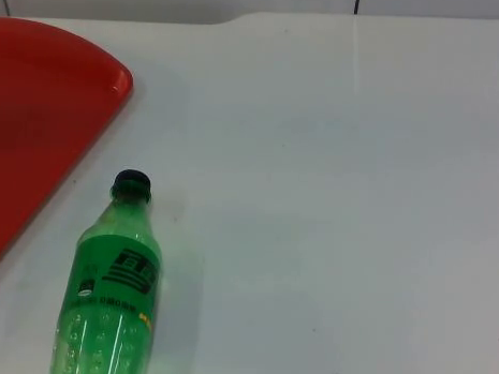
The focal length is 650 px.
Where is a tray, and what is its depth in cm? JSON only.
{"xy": [17, 93], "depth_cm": 63.9}
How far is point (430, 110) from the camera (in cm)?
61.2
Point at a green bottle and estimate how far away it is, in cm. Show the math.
Location: (103, 337)
Edge pixels: (58, 320), (150, 344)
Size in the image = √((150 − 58)² + (344 − 320)²) = 95 px
True size ≈ 6.0 cm
Distance = focal length × true size ÷ size in the image = 650 × 6.0 ÷ 95 = 41.1 cm
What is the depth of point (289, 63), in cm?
66.6
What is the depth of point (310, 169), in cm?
56.6
